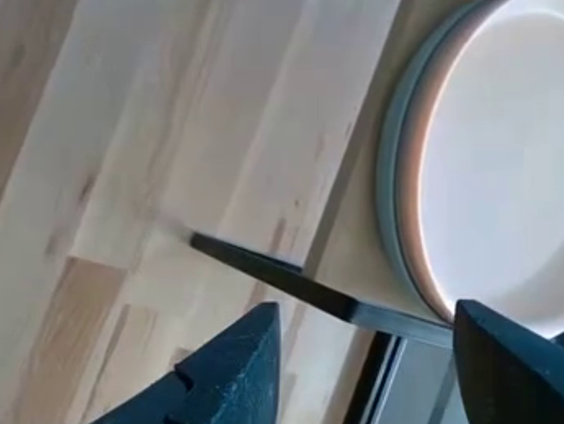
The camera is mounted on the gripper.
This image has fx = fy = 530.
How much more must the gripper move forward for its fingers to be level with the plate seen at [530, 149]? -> 19.6 cm.
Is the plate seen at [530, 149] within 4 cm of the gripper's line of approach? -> No
